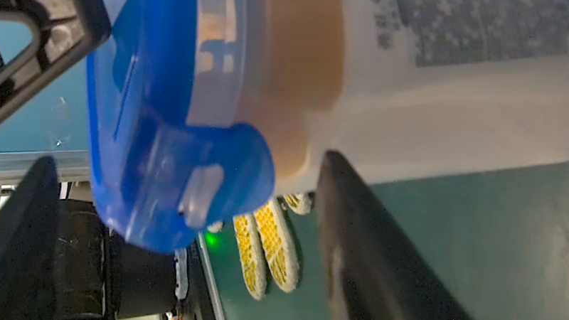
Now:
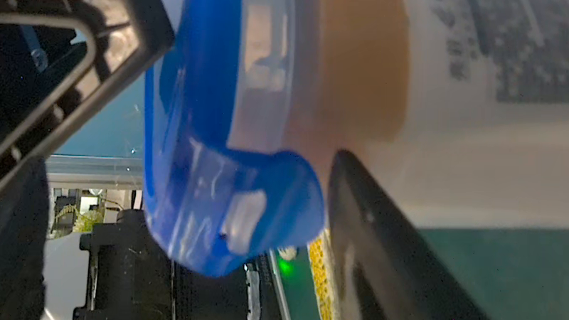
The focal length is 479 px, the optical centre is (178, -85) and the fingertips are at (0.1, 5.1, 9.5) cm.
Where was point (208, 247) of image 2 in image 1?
[165, 224]
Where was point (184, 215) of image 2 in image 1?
[144, 195]
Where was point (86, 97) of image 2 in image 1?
[21, 86]
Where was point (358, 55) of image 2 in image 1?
[300, 32]
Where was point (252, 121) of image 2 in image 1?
[208, 98]
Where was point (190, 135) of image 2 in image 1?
[150, 115]
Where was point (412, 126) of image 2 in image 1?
[347, 94]
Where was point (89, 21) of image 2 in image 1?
[35, 15]
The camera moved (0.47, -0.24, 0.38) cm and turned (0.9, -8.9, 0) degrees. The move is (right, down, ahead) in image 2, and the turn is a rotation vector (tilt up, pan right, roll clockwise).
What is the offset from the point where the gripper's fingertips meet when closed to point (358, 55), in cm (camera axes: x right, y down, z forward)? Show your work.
Same point in image 1: (300, 32)
Lens distortion: small, but non-square pixels can throw off triangulation
Estimated depth: about 9.2 cm
Right of the camera: about 3.5 cm
Down from the camera: about 2.5 cm
From the fingertips = (right, down, depth) - fingertips = (3.5, 2.5, 9.2) - (0.1, 5.1, 9.5) = (3.4, -2.6, -0.3) cm
Would closing now pinch that exact spot? no
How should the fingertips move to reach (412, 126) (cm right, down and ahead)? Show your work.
Same point in image 1: (347, 94)
Lens distortion: small, but non-square pixels can throw off triangulation
Estimated depth: about 9.4 cm
Right of the camera: about 4.6 cm
Down from the camera: about 3.9 cm
From the fingertips = (right, down, depth) - fingertips = (4.6, 3.9, 9.4) - (0.1, 5.1, 9.5) = (4.5, -1.2, -0.1) cm
Would closing now pinch that exact spot? maybe
